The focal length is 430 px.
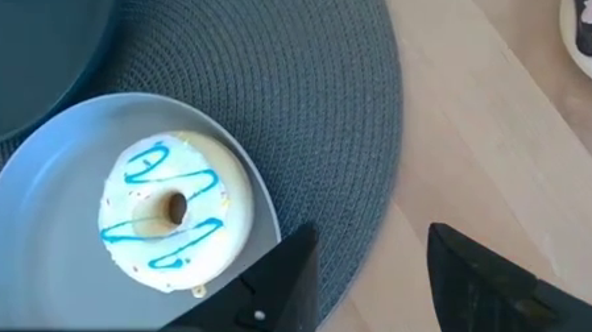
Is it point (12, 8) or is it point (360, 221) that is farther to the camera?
point (12, 8)

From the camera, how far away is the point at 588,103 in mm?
200

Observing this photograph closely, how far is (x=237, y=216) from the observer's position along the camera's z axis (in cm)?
22.0

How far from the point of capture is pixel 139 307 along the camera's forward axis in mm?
263

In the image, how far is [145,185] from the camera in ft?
0.766

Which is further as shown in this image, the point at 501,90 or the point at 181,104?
the point at 181,104

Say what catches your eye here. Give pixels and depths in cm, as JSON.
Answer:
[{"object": "light grey plate", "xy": [24, 243], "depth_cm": 28.9}]

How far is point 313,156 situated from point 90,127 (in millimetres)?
140

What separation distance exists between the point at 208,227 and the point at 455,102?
143 millimetres

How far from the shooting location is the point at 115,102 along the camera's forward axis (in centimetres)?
25.9

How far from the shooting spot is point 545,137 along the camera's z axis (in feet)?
0.673

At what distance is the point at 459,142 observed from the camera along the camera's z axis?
0.715ft

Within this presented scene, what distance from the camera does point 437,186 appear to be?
0.718 feet

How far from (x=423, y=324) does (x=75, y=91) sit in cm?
24.2

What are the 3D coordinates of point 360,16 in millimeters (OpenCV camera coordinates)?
(37, -85, 242)

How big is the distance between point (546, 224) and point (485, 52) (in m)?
0.095

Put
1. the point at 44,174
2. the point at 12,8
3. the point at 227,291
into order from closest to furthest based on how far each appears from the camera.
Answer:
the point at 227,291 < the point at 44,174 < the point at 12,8

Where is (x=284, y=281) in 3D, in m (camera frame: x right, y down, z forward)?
(-0.002, 0.019, 0.072)
